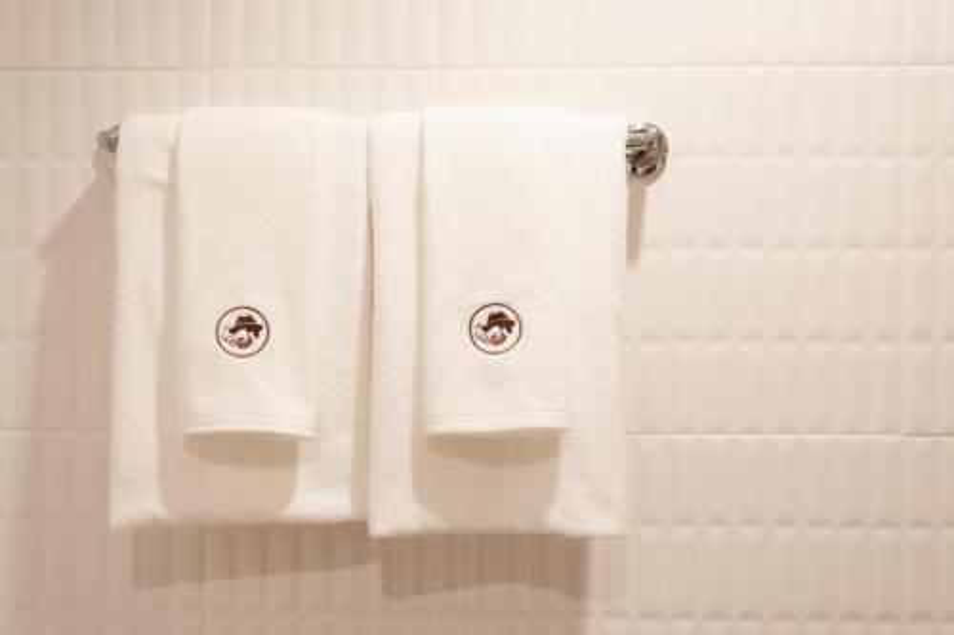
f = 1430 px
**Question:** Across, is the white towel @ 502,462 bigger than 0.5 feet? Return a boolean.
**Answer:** True

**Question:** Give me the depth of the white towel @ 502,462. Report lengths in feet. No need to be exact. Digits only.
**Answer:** 6

